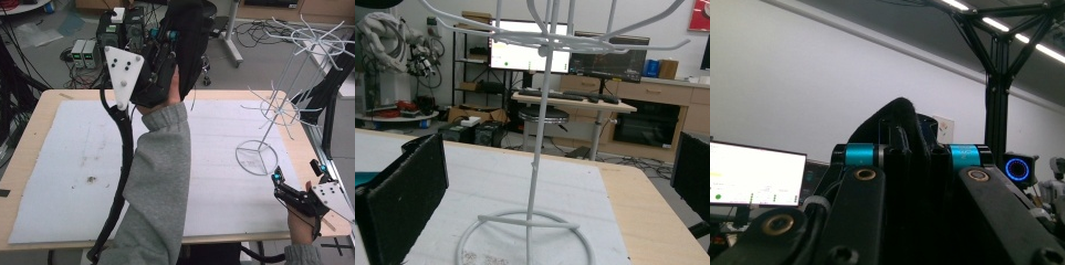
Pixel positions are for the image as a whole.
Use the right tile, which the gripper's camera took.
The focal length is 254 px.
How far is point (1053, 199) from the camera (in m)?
2.99
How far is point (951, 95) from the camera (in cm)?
408.2
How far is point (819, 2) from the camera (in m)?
3.39
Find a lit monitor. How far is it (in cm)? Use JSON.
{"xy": [749, 175], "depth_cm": 153.3}
